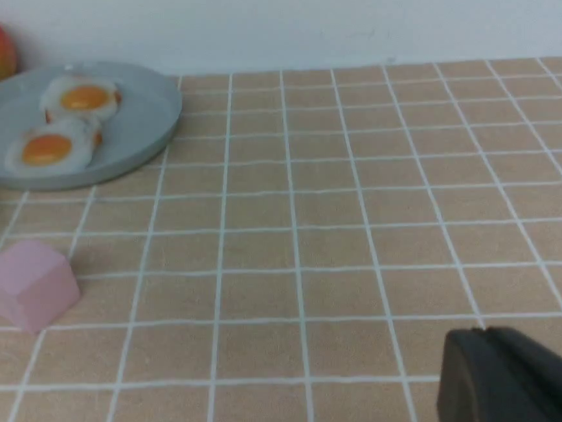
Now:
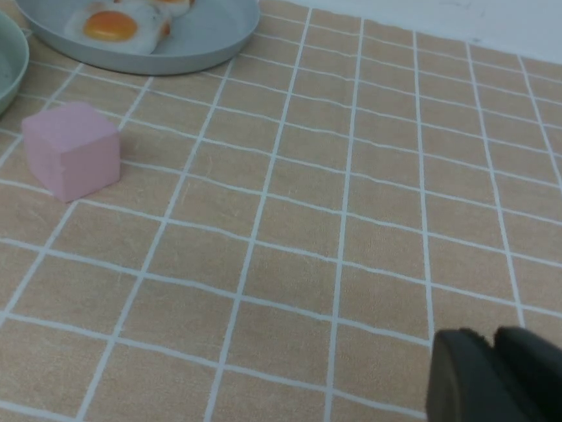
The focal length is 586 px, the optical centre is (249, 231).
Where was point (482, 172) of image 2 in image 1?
[420, 191]
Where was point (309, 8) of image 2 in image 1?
[230, 74]
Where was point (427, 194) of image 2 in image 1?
[372, 228]
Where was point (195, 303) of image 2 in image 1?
[172, 400]
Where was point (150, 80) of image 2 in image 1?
[94, 188]
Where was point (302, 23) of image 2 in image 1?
[226, 91]
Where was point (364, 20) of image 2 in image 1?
[282, 71]
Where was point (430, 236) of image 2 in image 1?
[382, 270]
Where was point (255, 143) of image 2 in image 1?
[202, 223]
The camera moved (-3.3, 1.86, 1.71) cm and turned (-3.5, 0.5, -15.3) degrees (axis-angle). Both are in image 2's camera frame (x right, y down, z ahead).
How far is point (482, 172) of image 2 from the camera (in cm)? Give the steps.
In image 1: (420, 191)
Lens distortion: small
With the camera's turn undone = (420, 191) rotated by (3.5, -0.5, 15.3) degrees = (424, 201)
Shift in x = 424 - 482 = -58 px
Pixels from centre = 424 - 249 = 175 px
Depth = (focal length * move right - pixels from centre * move ahead) / shift = (586 * (-3.3) - 175 * 1.71) / (-58) = (-1933.8 - 299.25) / (-58) = -2233.05 / (-58) = 38.5 cm
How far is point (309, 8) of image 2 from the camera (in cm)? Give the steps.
In image 1: (230, 74)
Lens distortion: small
With the camera's turn undone = (230, 74) rotated by (3.5, -0.5, 15.3) degrees = (272, 35)
Shift in x = 272 - 309 = -37 px
Pixels from centre = 272 - 249 = 23 px
Depth = (focal length * move right - pixels from centre * move ahead) / shift = (586 * (-3.3) - 23 * 1.71) / (-37) = (-1933.8 - 39.33) / (-37) = -1973.13 / (-37) = 53.3 cm
